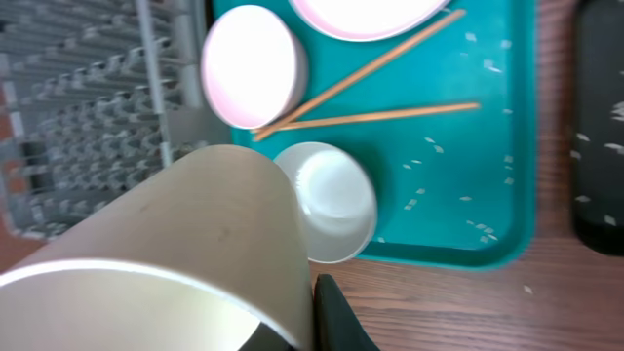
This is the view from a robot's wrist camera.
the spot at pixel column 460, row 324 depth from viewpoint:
30.7 cm
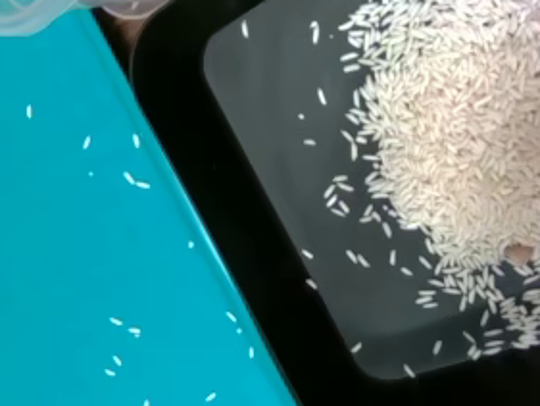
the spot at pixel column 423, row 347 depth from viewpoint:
26.1 cm
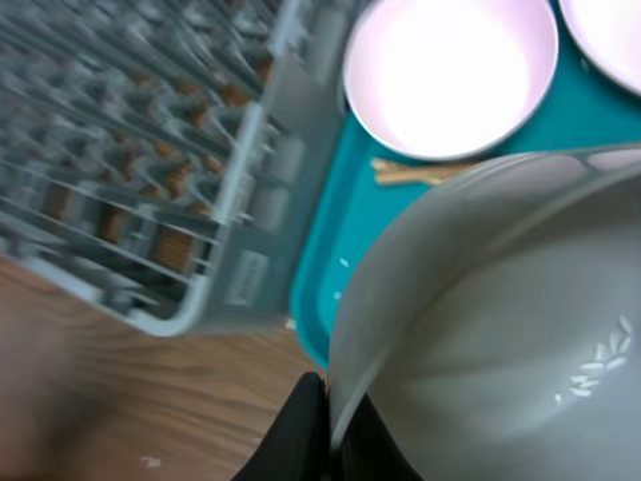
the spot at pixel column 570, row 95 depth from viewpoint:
26.2 cm
